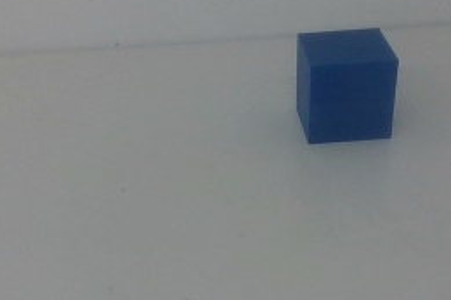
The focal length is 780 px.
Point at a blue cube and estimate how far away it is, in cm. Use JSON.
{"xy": [346, 58], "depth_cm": 44.1}
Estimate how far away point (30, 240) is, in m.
0.407
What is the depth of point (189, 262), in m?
0.385
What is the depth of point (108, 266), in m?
0.386
